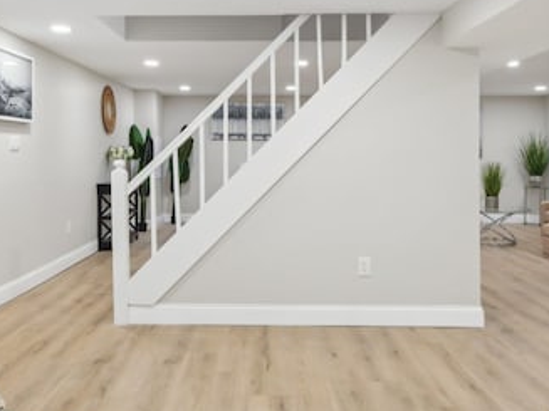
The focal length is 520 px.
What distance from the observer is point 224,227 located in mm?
3727

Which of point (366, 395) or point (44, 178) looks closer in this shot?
point (366, 395)

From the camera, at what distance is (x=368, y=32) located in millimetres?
3582

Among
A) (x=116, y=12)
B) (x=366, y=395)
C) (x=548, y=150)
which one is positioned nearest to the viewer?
(x=366, y=395)

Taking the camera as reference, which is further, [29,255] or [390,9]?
[29,255]

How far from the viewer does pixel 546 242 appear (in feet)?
20.6

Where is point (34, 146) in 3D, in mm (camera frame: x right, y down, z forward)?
(-2160, -537, 4538)

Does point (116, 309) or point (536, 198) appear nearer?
point (116, 309)

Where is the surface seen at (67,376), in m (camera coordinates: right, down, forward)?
(-1.15, 0.93, 2.95)

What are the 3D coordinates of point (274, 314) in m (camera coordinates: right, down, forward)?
(-0.01, 0.76, 3.81)

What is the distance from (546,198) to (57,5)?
8.18 metres

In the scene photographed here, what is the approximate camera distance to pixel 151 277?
3.78m

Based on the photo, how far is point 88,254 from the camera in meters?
6.01

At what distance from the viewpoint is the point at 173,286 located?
3.80 meters

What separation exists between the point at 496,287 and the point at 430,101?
6.83 ft

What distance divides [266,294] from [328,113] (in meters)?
1.38

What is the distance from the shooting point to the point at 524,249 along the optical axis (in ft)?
21.9

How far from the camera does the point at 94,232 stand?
628 cm

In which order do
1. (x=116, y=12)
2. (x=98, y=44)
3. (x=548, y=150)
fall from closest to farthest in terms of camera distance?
(x=116, y=12) < (x=98, y=44) < (x=548, y=150)

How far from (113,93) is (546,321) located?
5411mm

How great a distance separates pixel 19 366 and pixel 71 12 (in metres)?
2.30

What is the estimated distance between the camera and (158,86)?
734cm

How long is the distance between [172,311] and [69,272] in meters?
1.98
